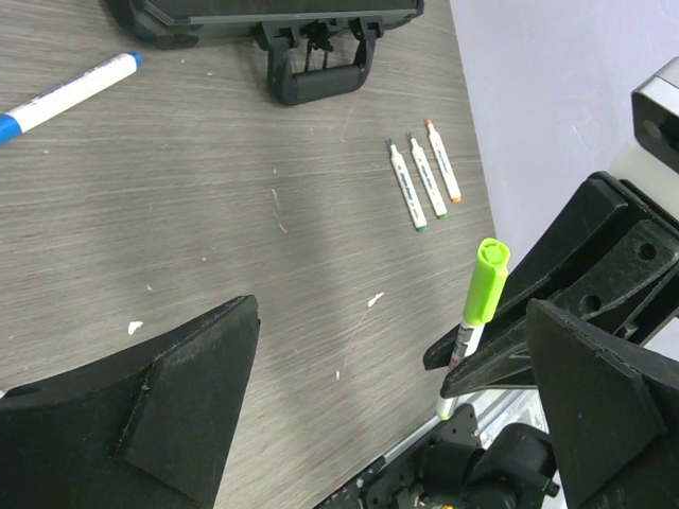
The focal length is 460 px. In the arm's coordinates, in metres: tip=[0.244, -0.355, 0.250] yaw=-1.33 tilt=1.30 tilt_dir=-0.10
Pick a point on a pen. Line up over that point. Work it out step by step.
Pen: at (419, 154)
Going straight down, the gripper lands at: (117, 345)
Gap right in the image ≈ 0.290 m
Gap up in the image ≈ 0.243 m
Image right, in the arm's axes = (cos(yaw), sin(yaw)) = (cos(-1.33), sin(-1.33)) = (0.238, -0.971)
Image up, in the arm's axes = (-sin(yaw), cos(yaw)) = (0.971, 0.238)
Move = gap right * image right + gap up * image up = 0.290 * (0.238, -0.971) + 0.243 * (0.971, 0.238) = (0.305, -0.224) m
Goal = tip + move = (0.244, -0.355) + (0.305, -0.224) = (0.549, -0.579) m
Distance to move = sqrt(0.305^2 + (-0.224)^2) = 0.378 m
Already lined up (within 0.02 m)? 0.378 >= 0.02, so no
